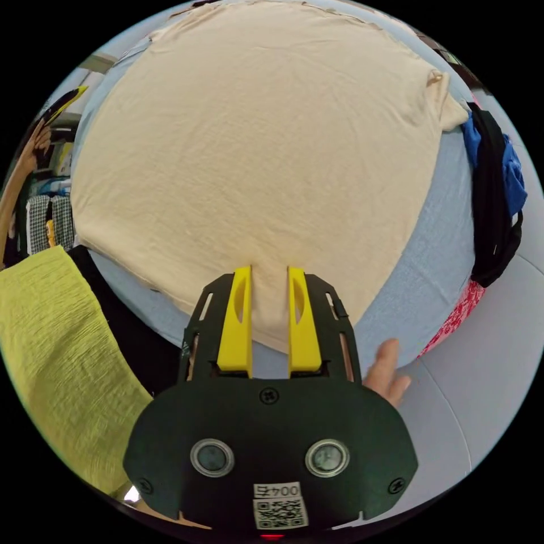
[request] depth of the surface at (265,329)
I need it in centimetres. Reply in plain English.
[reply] I'd say 27.2 centimetres.
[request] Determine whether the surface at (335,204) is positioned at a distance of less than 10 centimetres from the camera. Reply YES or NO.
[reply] NO
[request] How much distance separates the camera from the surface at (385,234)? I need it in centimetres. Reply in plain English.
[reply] It's roughly 20.1 centimetres from the lens.
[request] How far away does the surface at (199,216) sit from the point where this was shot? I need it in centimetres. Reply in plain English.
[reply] It's 20.0 centimetres away.
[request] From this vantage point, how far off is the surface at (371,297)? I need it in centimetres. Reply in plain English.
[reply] About 24.4 centimetres from the camera.
